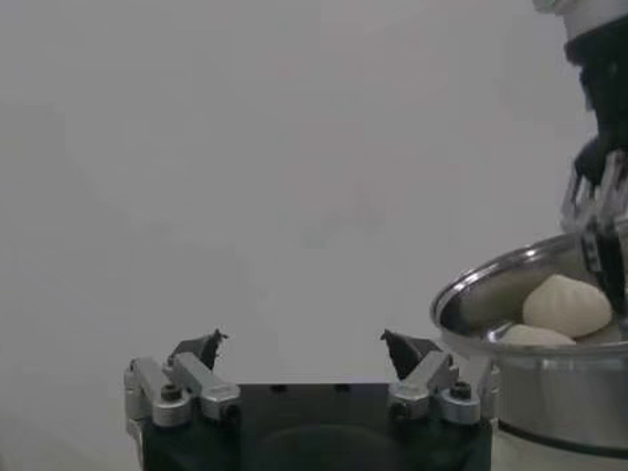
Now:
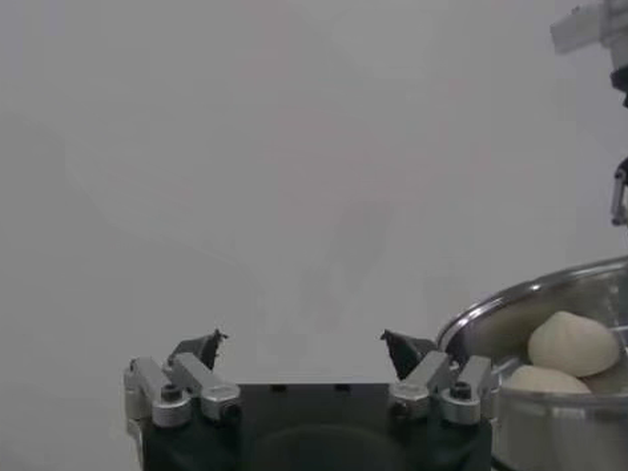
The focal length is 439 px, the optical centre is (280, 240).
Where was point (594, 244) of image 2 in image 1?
hidden
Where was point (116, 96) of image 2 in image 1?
[115, 67]
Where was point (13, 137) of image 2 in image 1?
[13, 110]
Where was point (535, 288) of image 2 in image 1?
[530, 254]
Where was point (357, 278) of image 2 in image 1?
[356, 249]
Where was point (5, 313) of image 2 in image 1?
[11, 285]
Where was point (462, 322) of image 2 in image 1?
[458, 287]
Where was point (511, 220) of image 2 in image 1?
[509, 190]
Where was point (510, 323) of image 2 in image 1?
[505, 288]
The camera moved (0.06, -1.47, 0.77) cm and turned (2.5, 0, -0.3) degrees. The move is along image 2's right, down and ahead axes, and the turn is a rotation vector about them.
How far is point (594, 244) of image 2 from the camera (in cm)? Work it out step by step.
In image 1: hidden, so can't triangulate
Depth ≈ 65.2 cm
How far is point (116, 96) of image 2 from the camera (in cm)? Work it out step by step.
In image 1: (115, 67)
Lens distortion: small
Corrected for the turn = (115, 67) rotated by (-2.5, 0, 0.3) degrees = (118, 88)
Disparity in y = 88 - 96 = -8 px, too small to triangulate
Depth ≈ 61.9 cm
